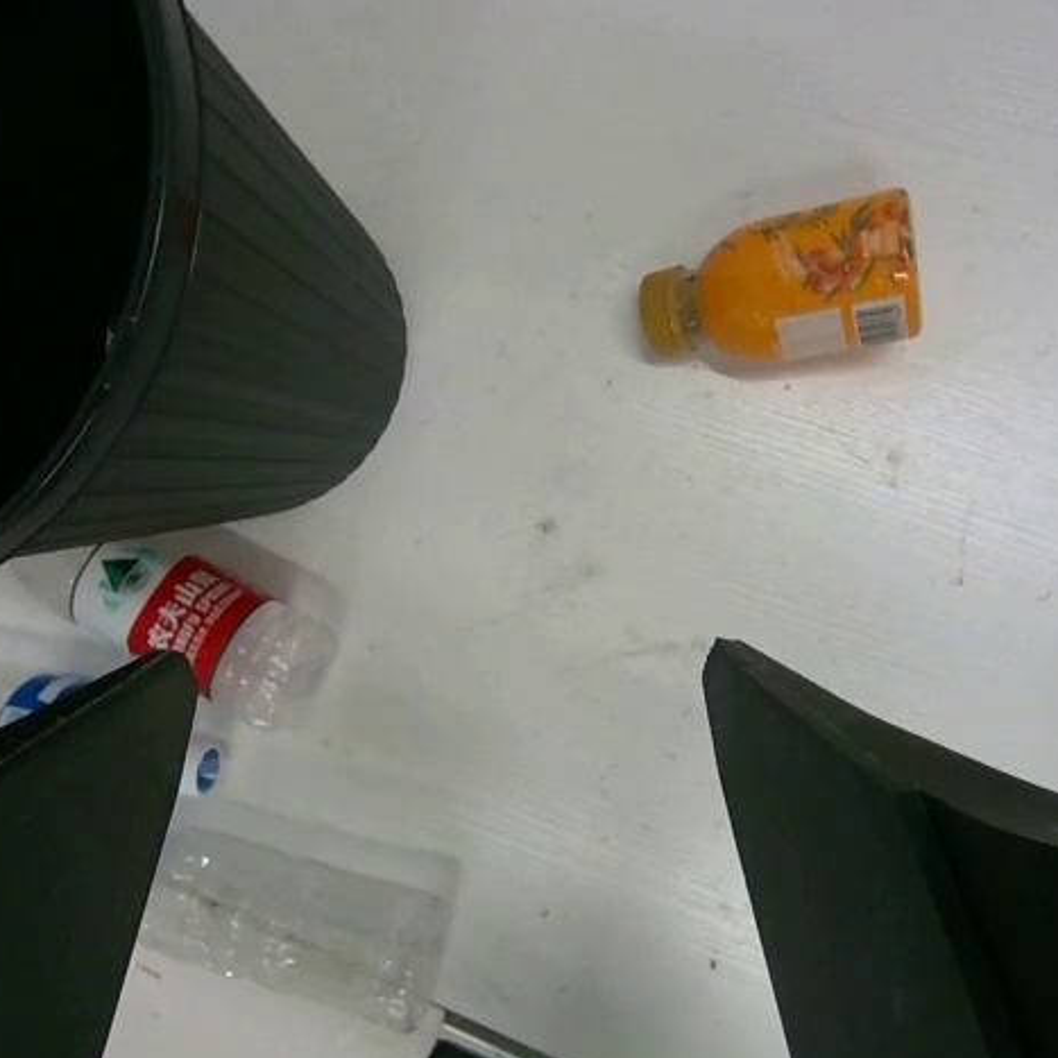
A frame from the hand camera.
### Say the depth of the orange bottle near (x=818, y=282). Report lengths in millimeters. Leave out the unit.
374

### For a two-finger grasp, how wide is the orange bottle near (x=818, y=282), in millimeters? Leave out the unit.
61

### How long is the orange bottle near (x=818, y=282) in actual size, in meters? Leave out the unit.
0.122

